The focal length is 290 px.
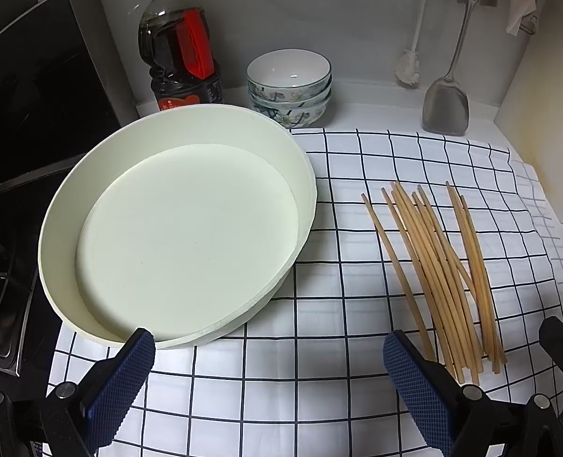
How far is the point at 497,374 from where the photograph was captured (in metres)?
0.205

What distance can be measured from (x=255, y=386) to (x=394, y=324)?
5.55 inches

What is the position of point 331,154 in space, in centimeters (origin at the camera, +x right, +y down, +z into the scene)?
(6.4, -9.6, 35.9)

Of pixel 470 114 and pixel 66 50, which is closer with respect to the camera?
pixel 66 50

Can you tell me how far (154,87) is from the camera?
322mm

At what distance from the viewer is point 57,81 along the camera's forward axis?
0.903 ft

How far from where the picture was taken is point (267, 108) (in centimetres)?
35.1

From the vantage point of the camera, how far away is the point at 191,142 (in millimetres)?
350

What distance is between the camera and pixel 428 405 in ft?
0.218

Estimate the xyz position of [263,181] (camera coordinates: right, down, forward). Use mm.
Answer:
(-20, -52, 315)

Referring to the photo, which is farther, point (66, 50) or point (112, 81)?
point (112, 81)

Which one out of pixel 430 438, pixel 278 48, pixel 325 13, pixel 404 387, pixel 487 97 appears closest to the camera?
pixel 430 438

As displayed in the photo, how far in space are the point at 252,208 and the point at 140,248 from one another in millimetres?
125

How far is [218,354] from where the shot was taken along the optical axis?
0.762 feet

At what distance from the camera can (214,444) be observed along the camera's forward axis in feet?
0.601

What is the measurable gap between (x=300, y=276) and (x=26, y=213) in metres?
0.469

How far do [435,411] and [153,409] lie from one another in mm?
237

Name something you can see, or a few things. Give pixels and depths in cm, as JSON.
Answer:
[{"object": "empty cream round tray", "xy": [177, 229], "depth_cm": 28.0}]
